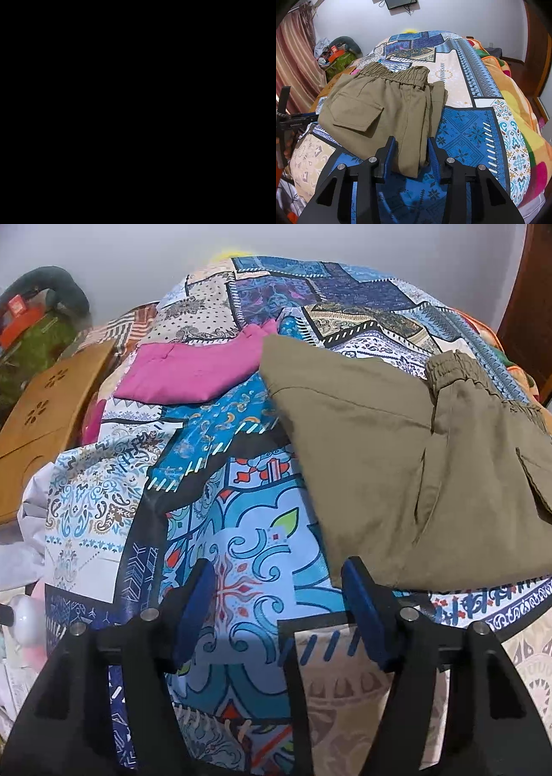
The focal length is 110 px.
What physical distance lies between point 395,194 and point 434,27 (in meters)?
1.660

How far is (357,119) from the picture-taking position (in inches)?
5.31

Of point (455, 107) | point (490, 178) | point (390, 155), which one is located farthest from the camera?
point (455, 107)

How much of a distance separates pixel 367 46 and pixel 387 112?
1795mm

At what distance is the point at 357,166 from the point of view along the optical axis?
0.069 m

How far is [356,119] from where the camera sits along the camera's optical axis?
5.28 inches

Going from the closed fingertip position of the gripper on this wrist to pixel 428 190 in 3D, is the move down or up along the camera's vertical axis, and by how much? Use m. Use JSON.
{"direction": "down", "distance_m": 0.046}

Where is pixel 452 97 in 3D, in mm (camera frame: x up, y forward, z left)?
(36, 216, -89)

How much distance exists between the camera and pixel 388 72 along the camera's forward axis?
0.703 feet

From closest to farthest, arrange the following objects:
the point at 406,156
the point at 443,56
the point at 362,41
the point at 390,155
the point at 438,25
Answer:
1. the point at 390,155
2. the point at 406,156
3. the point at 443,56
4. the point at 438,25
5. the point at 362,41

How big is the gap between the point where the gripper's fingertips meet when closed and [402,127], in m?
0.024

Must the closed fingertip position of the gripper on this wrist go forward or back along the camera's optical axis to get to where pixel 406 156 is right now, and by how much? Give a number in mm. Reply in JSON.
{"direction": "back", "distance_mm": 19}

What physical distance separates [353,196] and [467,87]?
293 millimetres

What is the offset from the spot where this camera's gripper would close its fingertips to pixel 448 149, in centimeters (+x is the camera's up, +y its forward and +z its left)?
(-1.2, 0.5, -5.0)

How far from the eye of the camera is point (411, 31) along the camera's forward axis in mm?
1167

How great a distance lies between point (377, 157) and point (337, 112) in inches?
4.53

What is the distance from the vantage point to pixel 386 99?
0.157 m

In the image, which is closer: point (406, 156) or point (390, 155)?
point (390, 155)

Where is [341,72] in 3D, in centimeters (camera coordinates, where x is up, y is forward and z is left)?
(40.9, 82.6, 68.3)

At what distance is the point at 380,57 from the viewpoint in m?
0.633

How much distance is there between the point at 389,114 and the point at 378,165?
0.265ft

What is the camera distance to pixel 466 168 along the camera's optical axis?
6.6 centimetres

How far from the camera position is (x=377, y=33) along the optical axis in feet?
3.975

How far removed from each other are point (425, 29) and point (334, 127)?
1.594 metres

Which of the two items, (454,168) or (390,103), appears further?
(390,103)

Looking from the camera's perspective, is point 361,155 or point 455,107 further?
point 455,107

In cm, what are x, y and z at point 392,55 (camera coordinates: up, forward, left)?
(22.2, 35.7, 6.8)
